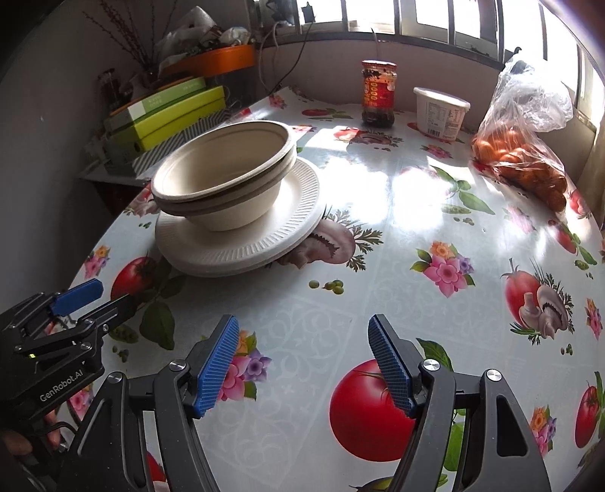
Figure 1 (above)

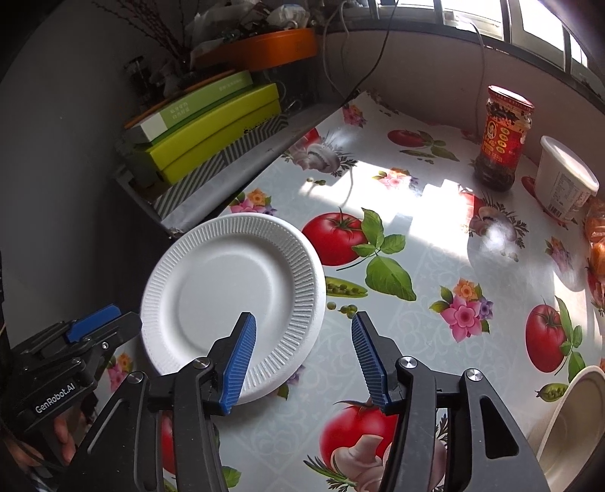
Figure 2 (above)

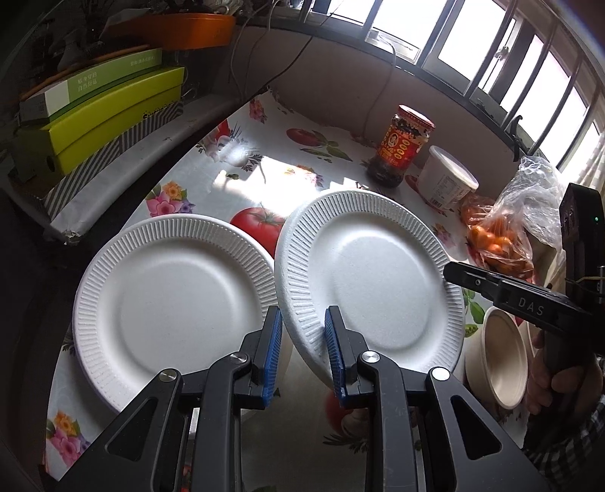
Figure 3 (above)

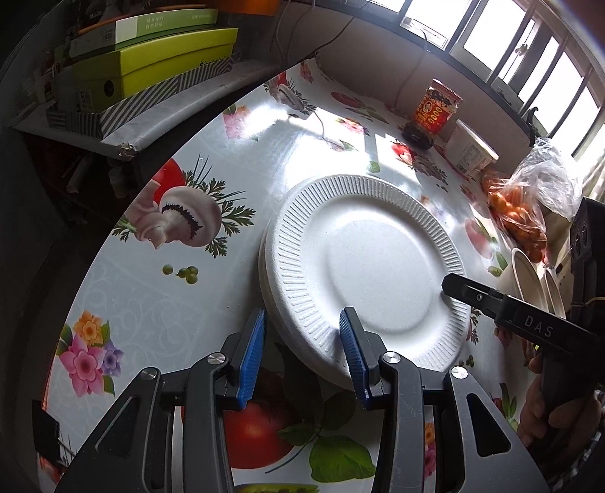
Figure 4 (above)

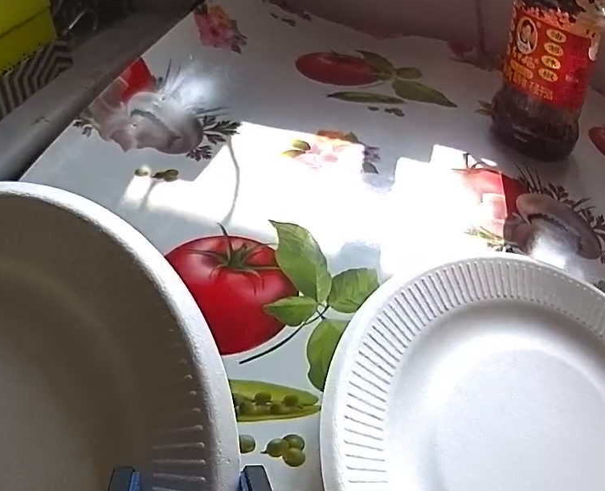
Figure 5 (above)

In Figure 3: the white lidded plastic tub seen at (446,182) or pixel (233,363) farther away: The white lidded plastic tub seen at (446,182)
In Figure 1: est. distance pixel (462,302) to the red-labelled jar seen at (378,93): 38.1 cm
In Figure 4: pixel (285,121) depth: 26.3 cm
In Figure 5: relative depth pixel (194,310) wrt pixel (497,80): -27.6 cm
